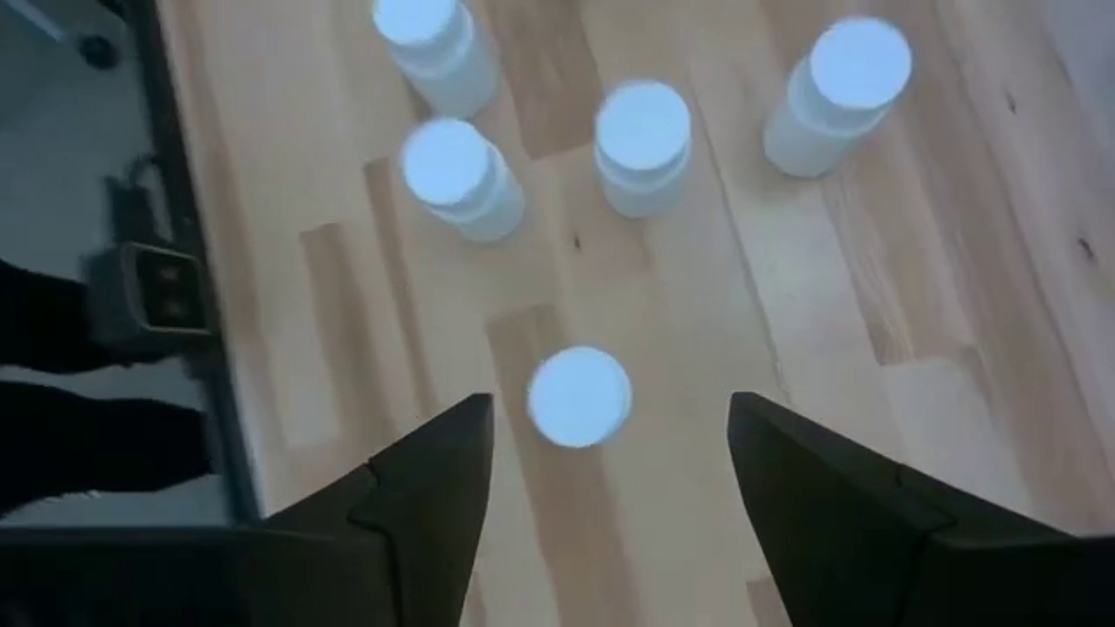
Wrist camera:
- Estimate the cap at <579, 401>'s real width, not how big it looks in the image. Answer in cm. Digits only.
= 3.8
